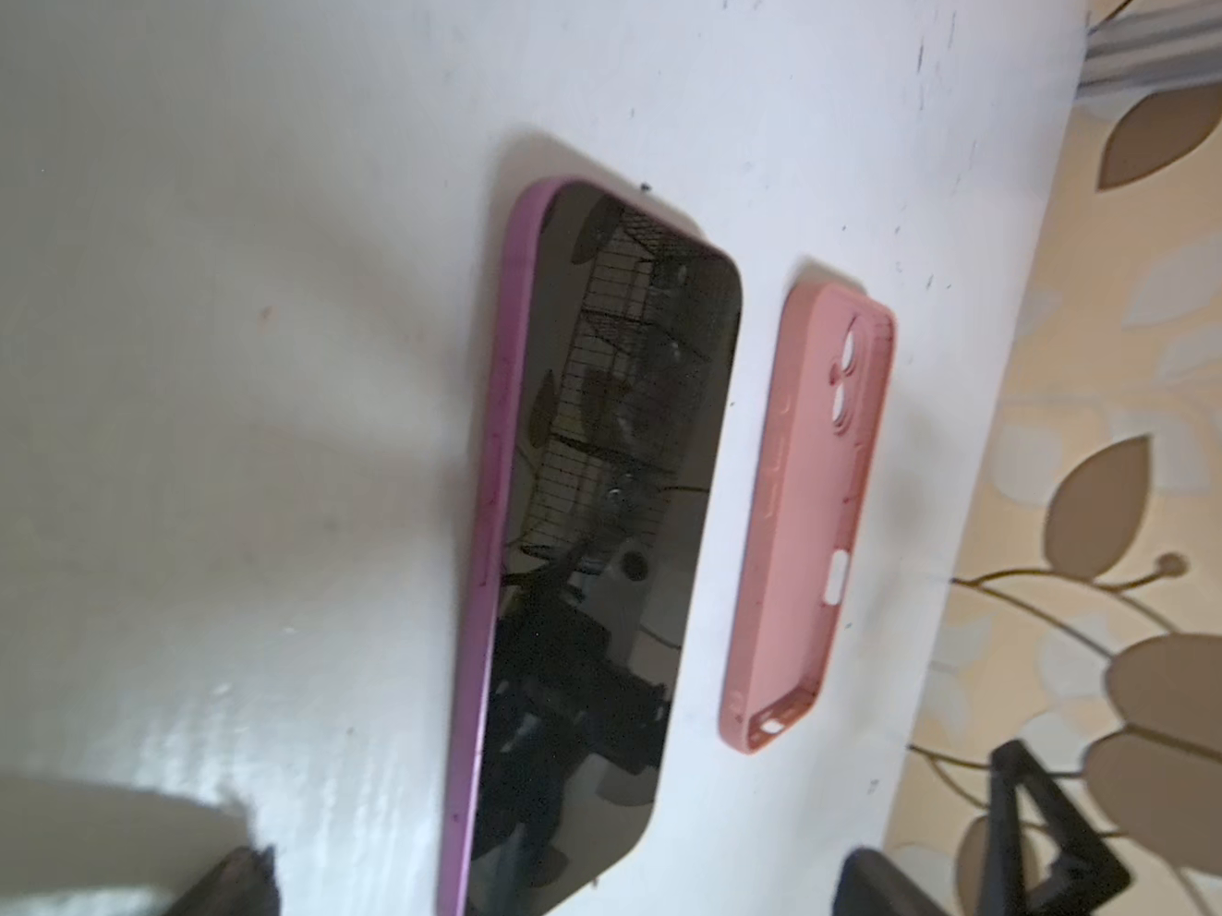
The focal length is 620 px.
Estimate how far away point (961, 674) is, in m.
0.53
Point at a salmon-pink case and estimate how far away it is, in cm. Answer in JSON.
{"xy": [833, 347], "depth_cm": 21.7}
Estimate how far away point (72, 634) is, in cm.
7.5
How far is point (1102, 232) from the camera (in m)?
0.50
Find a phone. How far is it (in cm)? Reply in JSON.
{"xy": [618, 294], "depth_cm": 12.6}
